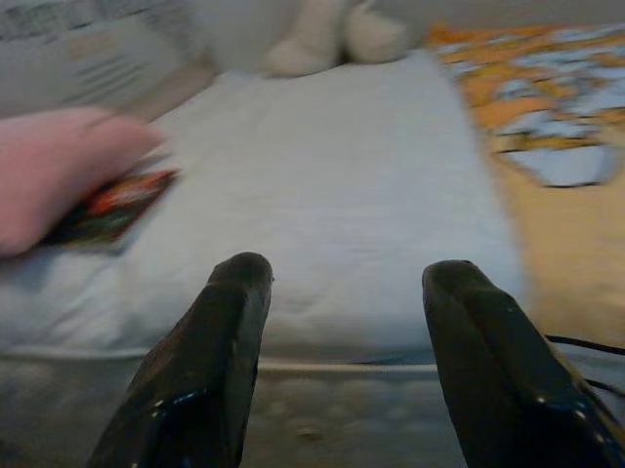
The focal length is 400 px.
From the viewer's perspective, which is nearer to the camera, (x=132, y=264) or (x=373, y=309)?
(x=373, y=309)

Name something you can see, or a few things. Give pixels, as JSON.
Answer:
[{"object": "pale plush toy", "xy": [337, 33]}]

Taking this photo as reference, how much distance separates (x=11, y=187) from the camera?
19.75 inches

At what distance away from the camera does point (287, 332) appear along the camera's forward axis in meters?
0.430

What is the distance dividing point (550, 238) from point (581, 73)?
582 millimetres

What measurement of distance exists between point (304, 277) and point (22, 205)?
1.211 ft

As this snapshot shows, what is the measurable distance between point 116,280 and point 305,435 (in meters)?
0.301

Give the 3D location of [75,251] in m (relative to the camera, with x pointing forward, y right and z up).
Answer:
(0.529, -0.322, -0.023)

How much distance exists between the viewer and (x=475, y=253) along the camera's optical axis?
420mm

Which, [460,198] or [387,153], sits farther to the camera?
[387,153]

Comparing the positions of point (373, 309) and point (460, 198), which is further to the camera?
point (460, 198)

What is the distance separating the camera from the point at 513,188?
486 mm

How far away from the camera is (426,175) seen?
557mm

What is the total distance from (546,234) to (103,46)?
1.078m

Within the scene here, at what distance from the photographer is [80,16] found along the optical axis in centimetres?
95.4

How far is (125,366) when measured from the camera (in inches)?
18.63

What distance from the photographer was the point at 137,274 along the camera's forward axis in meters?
0.490

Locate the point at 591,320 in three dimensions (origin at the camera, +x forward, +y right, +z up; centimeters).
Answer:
(36.6, 25.3, -8.0)
